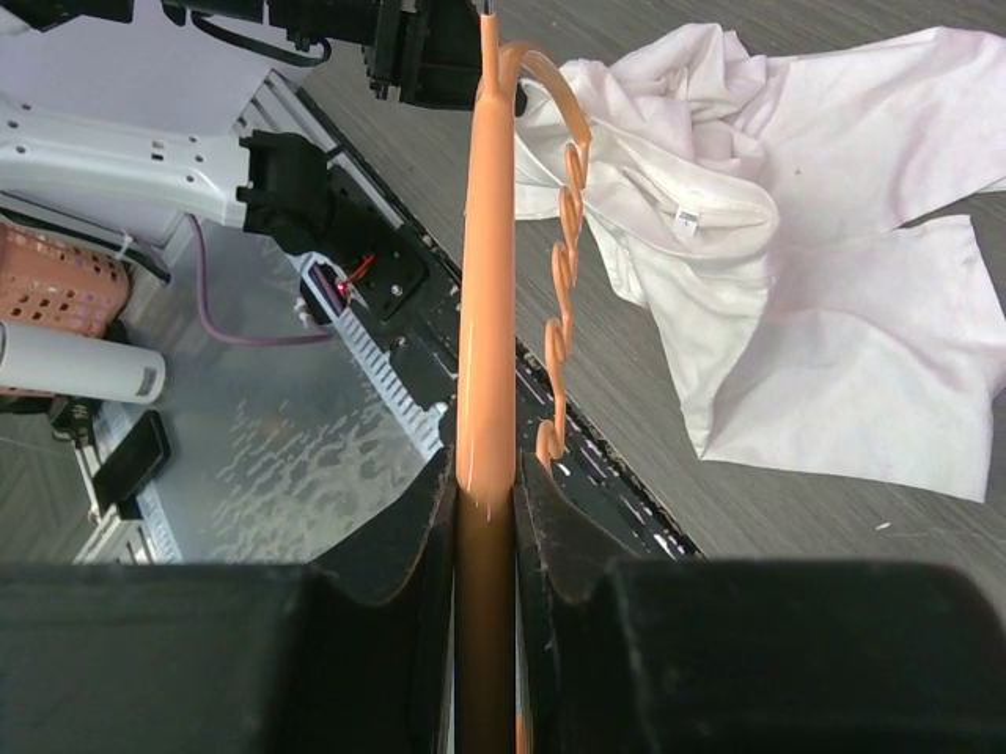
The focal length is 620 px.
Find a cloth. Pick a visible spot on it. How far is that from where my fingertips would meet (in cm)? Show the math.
Where the fingertips would meet: pixel (485, 458), depth ≈ 14.9 cm
Cloth: pixel (833, 336), depth ≈ 39.9 cm
Ahead = object depth − fingertip depth = 39.9 − 14.9 = 25.0 cm
Right of the fingertips ≈ 22.3 cm
Down from the fingertips ≈ -4.8 cm
Straight-line distance = √(ahead² + right² + down²) = √(25.0² + 22.3² + (-4.8)²) = 33.8 cm
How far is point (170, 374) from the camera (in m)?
0.784
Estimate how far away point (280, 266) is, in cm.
70.4
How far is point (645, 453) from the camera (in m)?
0.455
